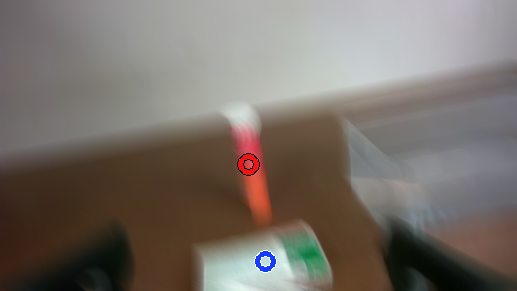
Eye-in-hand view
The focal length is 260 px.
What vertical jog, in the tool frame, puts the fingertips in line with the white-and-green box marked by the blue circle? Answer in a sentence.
In the wrist camera image, the vertical offset of the white-and-green box marked by the blue circle from the gripper's pointing line is 139 millimeters down.

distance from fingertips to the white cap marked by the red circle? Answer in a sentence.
The gap between the jaw tips and the white cap marked by the red circle is about 213 millimeters.

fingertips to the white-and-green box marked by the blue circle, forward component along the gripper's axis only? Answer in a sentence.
Depth-wise, along the approach, the white-and-green box marked by the blue circle lies in front of the fingers by 107 millimeters.

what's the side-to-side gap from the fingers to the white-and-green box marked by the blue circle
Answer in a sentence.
To line the gripper up with the white-and-green box marked by the blue circle, it needs to move 6 millimeters right.

